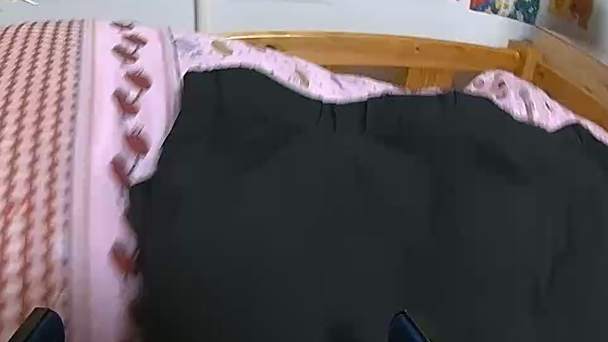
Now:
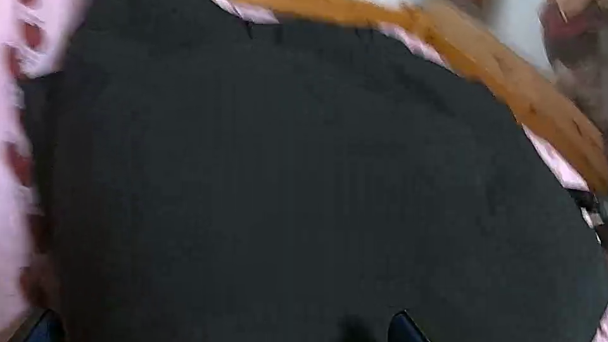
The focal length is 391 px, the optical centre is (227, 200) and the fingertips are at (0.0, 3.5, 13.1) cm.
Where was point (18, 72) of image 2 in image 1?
[123, 178]
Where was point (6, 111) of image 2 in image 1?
[112, 214]
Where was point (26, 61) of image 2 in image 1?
[129, 166]
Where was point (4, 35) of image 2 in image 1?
[108, 146]
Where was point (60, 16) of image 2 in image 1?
[156, 119]
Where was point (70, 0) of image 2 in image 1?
[164, 103]
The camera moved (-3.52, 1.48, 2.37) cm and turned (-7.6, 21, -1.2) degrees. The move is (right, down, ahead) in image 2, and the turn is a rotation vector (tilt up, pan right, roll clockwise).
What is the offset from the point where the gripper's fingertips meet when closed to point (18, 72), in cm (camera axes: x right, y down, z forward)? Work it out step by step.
In image 1: (123, 178)
Lens distortion: too large to triangulate
Estimated depth ≈ 13.6 cm
Right of the camera ≈ -8.5 cm
Down from the camera ≈ -5.2 cm
From the fingertips = (right, down, depth) - fingertips = (-8.5, -5.2, 13.6) - (0.0, 3.5, 13.1) = (-8.5, -8.7, 0.5) cm
Is that point where the fingertips would close? no
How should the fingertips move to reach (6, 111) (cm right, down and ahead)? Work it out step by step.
In image 1: (112, 214)
Lens distortion: too large to triangulate
Estimated depth ≈ 12.4 cm
Right of the camera ≈ -8.1 cm
Down from the camera ≈ -3.2 cm
From the fingertips = (right, down, depth) - fingertips = (-8.1, -3.2, 12.4) - (0.0, 3.5, 13.1) = (-8.1, -6.7, -0.7) cm
Is that point where the fingertips would close? no
